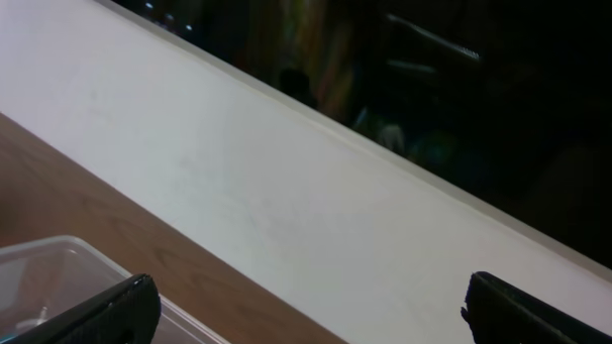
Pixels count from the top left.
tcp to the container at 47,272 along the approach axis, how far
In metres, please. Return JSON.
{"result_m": 0.221}
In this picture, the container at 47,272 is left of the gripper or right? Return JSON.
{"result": "left"}
